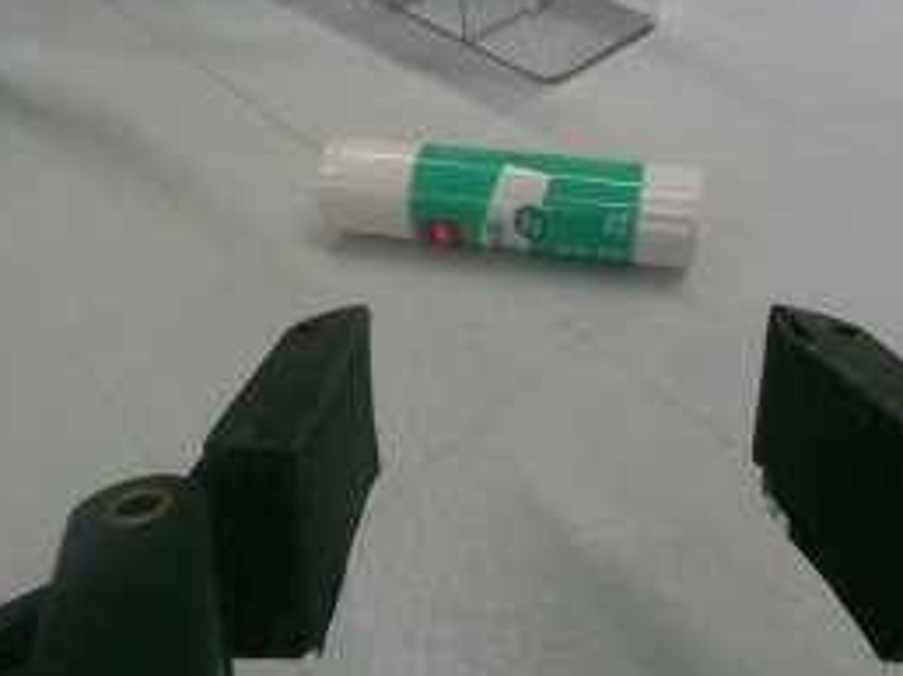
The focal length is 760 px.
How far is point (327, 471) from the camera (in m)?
0.079
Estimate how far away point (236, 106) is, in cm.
25.9
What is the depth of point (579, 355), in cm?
17.9
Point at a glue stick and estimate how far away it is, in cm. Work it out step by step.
Pixel: (600, 208)
Opposite edges: (319, 182), (698, 219)
Apparent span = sqrt((698 - 319)^2 + (219 - 182)^2) = 381 px
Actual span ≈ 9.6 cm
Depth = focal length * actual span / apparent span = 760 * 9.6 / 381 = 19.1 cm
